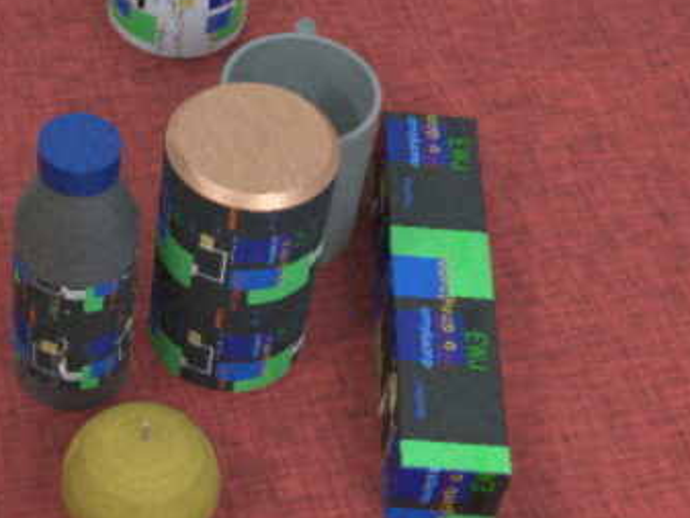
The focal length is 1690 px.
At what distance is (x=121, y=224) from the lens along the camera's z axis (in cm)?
61.9

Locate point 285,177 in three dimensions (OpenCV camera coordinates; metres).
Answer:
(-0.022, -0.030, 0.619)

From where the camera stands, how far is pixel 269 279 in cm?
64.5

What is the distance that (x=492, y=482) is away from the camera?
0.651 metres

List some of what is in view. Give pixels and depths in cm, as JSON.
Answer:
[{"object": "bottle", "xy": [74, 267], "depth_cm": 61.6}, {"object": "box", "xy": [437, 326], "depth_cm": 68.9}, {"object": "can", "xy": [240, 234], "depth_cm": 62.2}]

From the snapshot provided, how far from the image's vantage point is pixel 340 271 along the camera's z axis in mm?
755

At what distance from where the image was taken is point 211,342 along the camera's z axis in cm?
67.3

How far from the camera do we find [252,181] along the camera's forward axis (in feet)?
2.019

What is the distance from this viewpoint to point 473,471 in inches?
25.43

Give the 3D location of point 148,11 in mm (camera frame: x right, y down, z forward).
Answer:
(-93, -118, 801)

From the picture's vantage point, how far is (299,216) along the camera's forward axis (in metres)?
0.623
